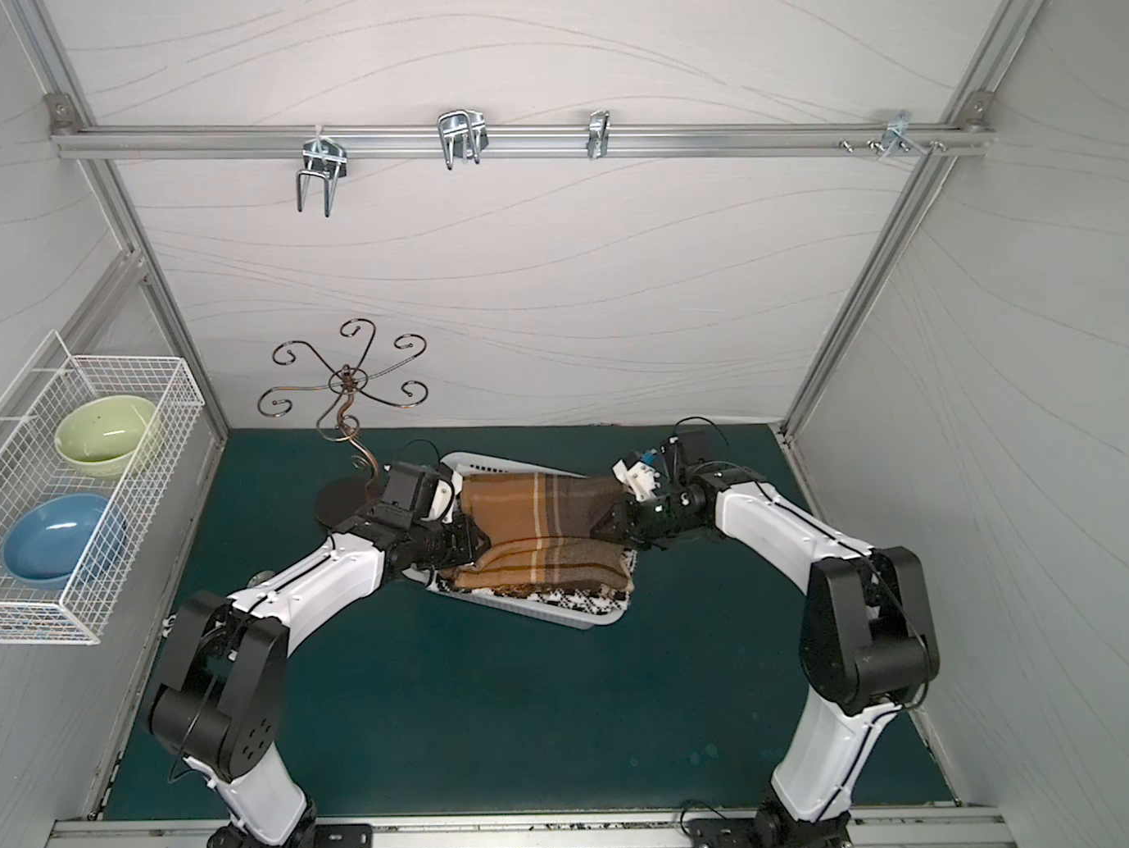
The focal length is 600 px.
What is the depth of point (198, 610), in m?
0.484
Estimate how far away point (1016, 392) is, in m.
0.748
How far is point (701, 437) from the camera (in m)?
0.797
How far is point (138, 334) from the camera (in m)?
0.981
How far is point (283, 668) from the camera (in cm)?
48.0
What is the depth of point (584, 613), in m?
0.861
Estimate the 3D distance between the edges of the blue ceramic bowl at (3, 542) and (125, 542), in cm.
13.5
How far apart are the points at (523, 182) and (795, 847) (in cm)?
91.9
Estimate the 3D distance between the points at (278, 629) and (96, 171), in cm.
75.8
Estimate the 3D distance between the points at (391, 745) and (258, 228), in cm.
81.0
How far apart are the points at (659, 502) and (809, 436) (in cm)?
59.0
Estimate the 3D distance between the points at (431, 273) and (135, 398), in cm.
48.5
